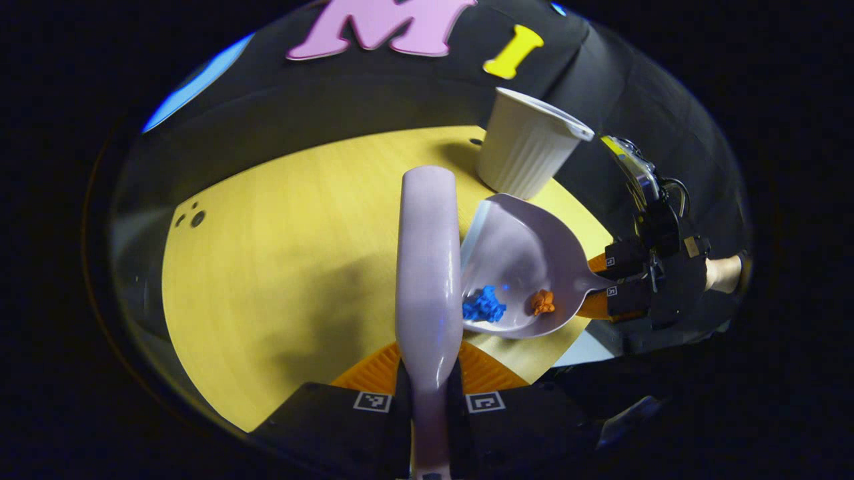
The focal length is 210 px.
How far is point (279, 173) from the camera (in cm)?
35.5
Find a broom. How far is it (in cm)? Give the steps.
Position in the image: (428, 267)
Edges: (395, 322), (462, 322)
Span in the image = 462 - 395 = 67 px
Actual span ≈ 3.5 cm
Distance = focal length × actual span / span in the image = 210 × 3.5 / 67 = 11.0 cm
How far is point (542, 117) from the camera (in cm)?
23.6
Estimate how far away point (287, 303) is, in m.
0.226
